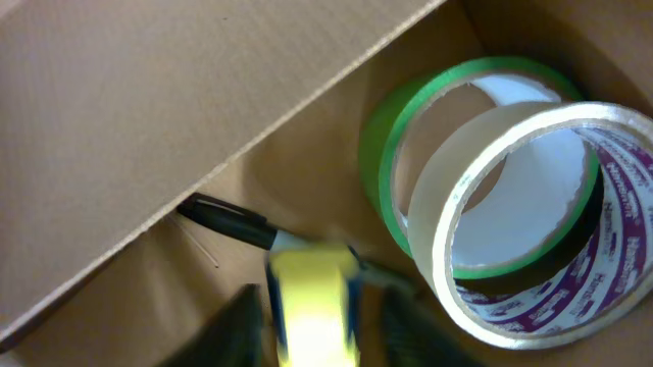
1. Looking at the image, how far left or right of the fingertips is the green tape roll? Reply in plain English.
It comes to 29 mm right.
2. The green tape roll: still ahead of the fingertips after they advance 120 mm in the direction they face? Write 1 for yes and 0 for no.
0
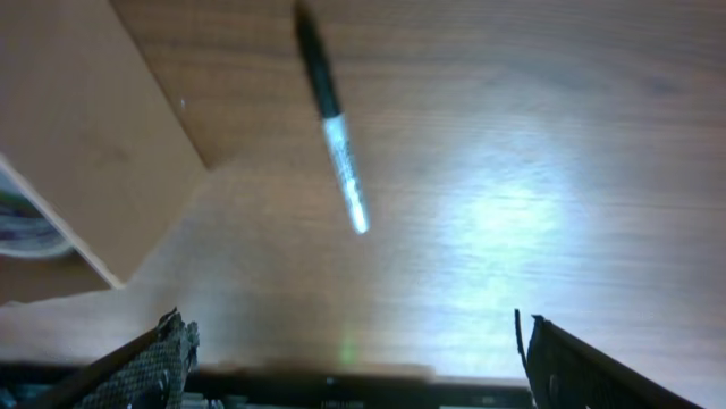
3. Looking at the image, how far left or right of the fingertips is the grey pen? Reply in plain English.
It comes to 28 mm left.
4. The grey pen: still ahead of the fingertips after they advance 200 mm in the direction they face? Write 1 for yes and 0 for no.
0
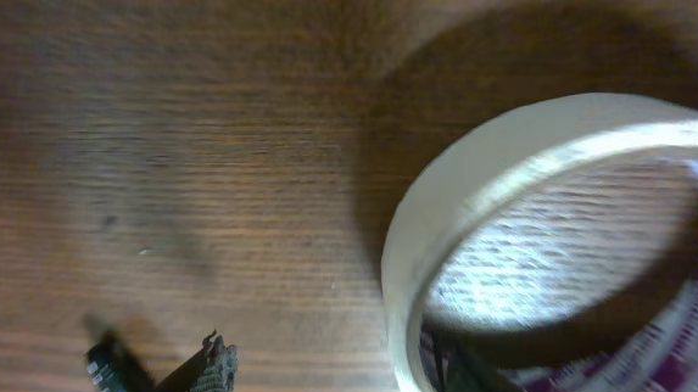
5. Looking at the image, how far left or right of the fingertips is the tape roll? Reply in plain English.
It comes to 39 mm right.
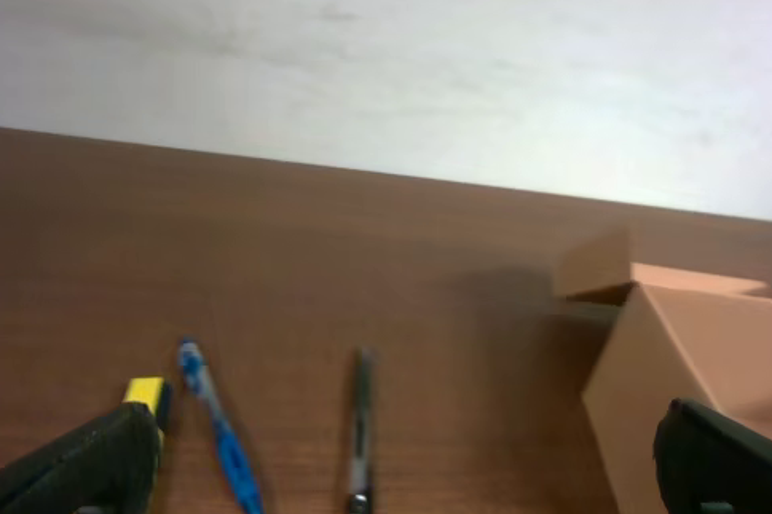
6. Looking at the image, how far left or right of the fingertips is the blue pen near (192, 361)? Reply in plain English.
It comes to 139 mm left.
